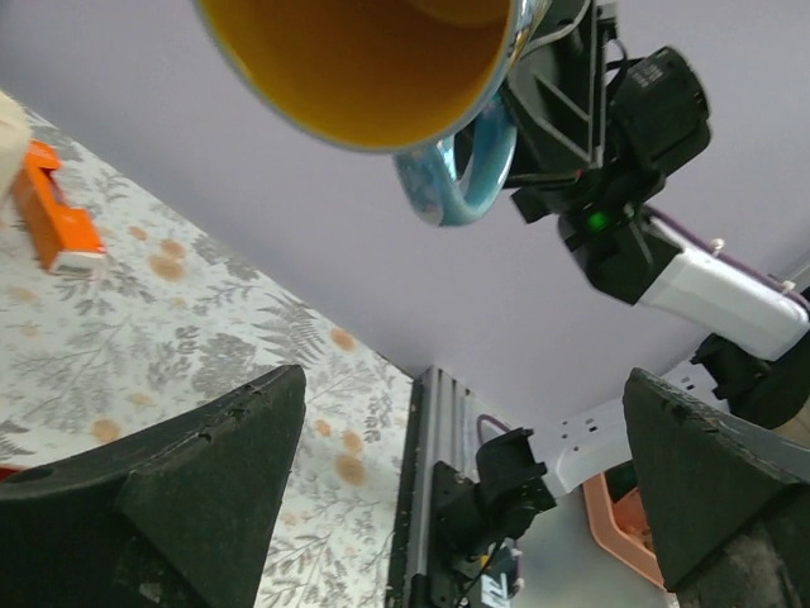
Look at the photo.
1. Advance the TCP 4 centimetres along its approach direction: would it remain short of the mug? Write 1 for yes and 0 for no.
1
2. Sideways, where's the mug compared to the fingertips? (in cm)
2.6 centimetres left
